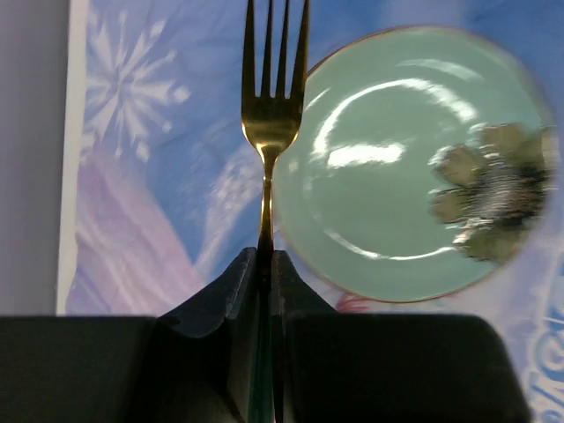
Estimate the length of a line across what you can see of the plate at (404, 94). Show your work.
Physical size: about 20.9 cm
Opposite edges: (358, 294), (456, 30)
Size in the image = sqrt((456 - 358)^2 + (294 - 30)^2) = 282 px
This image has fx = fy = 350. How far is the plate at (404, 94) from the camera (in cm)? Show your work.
Distance from the camera = focal length * physical size / size in the image = 350 * 20.9 / 282 = 25.9 cm
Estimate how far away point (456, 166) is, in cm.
25.3
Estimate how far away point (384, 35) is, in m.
0.254
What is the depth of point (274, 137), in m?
0.131
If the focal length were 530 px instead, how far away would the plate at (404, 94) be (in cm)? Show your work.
Distance from the camera = focal length * physical size / size in the image = 530 * 20.9 / 282 = 39.3 cm
